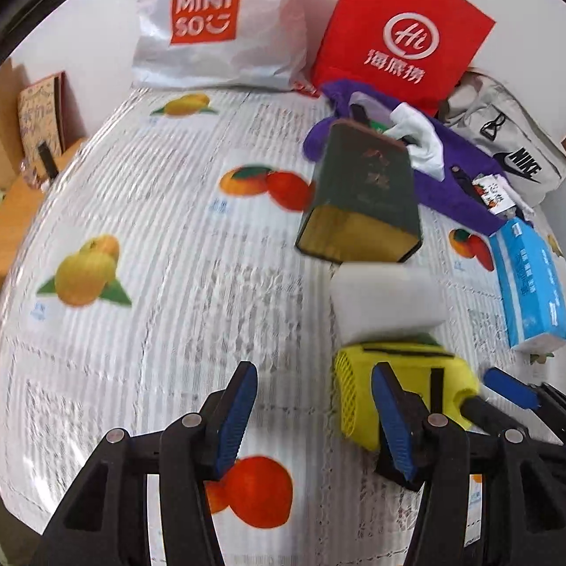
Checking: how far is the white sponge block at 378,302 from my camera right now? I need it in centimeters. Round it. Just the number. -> 18
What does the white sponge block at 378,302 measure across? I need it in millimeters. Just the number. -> 53
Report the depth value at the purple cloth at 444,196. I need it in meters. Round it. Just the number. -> 0.27
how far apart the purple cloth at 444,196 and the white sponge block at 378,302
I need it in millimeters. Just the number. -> 187
